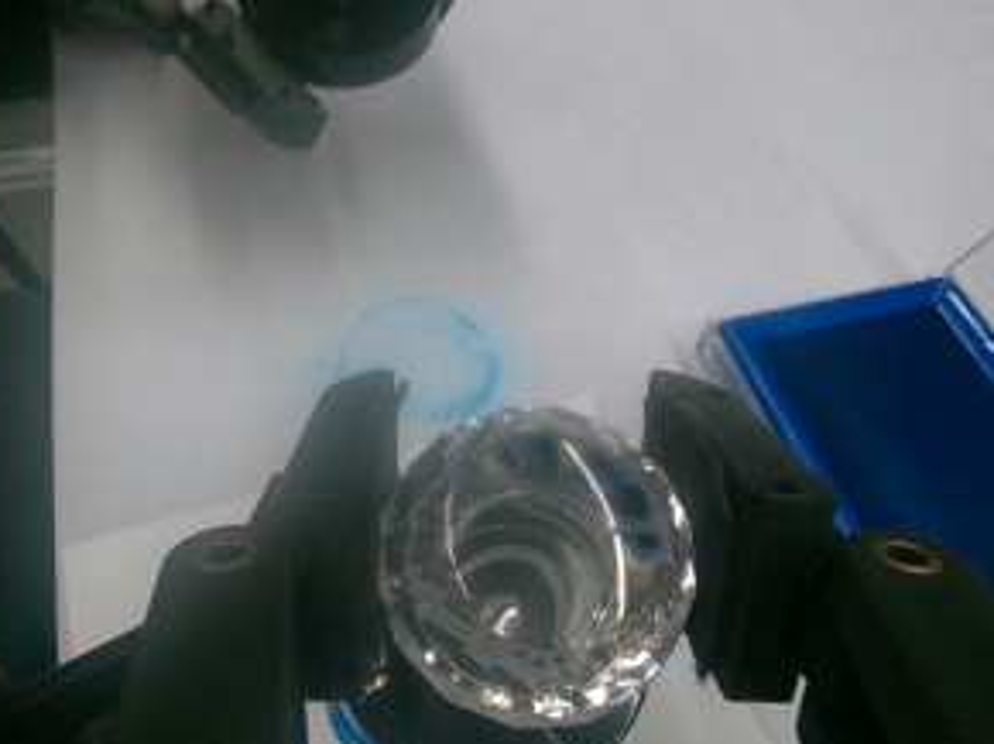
Prompt: Is the blue tray at pixel (882, 382) at a smaller or larger distance from the camera than the faceted crystal knob? Say closer or farther.
Response: farther

Prompt: Is the blue tray at pixel (882, 382) on the right-hand or left-hand side of the faceted crystal knob in this picture?
Response: right

Prompt: Is the faceted crystal knob less than 2 centimeters wide?
Response: no

